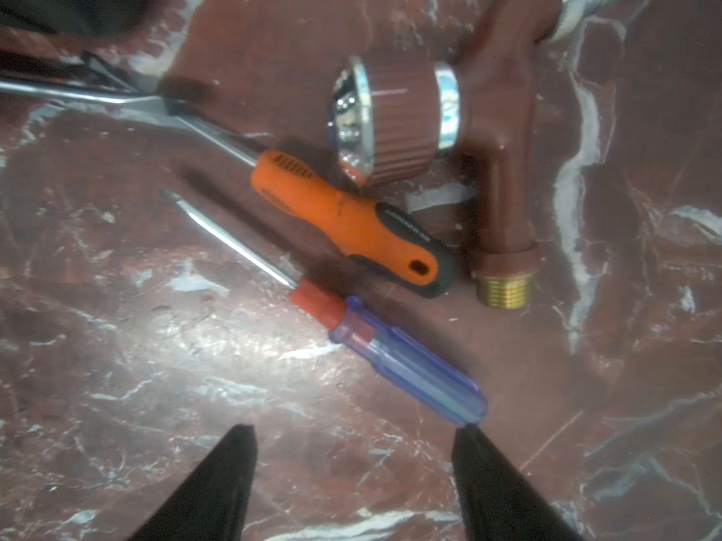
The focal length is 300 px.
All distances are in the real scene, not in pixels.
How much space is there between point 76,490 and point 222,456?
150 mm

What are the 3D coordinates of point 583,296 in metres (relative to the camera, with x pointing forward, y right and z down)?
(0.149, 0.106, 0.012)

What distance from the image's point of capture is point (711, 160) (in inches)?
5.38

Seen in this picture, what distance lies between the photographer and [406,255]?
11.0 centimetres

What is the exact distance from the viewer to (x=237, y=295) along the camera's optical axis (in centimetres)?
13.5

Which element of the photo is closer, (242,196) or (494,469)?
(494,469)

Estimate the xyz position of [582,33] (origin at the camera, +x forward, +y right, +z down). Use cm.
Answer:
(11.9, 8.6, -8.6)

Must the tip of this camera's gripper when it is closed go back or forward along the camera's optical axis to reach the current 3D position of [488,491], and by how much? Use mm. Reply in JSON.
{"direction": "back", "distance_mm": 21}

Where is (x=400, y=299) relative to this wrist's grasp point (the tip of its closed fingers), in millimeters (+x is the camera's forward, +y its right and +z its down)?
(46, 20, -37)

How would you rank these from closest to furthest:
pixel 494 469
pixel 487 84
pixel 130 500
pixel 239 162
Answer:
pixel 494 469 → pixel 487 84 → pixel 239 162 → pixel 130 500

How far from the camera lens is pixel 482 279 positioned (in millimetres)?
123

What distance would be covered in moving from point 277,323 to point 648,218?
175mm

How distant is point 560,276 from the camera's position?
0.476ft

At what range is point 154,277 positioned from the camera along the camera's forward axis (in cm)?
13.0

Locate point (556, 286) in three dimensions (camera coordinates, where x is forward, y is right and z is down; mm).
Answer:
(146, 92, 7)

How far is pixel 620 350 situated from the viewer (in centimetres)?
15.8

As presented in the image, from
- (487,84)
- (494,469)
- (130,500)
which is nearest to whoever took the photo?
(494,469)

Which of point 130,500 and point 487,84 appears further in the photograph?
point 130,500

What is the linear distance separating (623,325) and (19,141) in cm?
27.5

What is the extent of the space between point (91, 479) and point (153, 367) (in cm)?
7.2

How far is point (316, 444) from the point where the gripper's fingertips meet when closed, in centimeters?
7.5

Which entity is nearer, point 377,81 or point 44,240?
point 377,81

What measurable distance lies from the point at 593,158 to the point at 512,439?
135 millimetres

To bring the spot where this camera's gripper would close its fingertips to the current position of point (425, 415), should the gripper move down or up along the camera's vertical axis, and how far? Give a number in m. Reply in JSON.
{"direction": "down", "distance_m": 0.020}

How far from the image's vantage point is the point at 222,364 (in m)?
0.143

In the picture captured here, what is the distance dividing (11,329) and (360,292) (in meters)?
0.156

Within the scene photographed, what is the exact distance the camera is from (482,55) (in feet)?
0.323
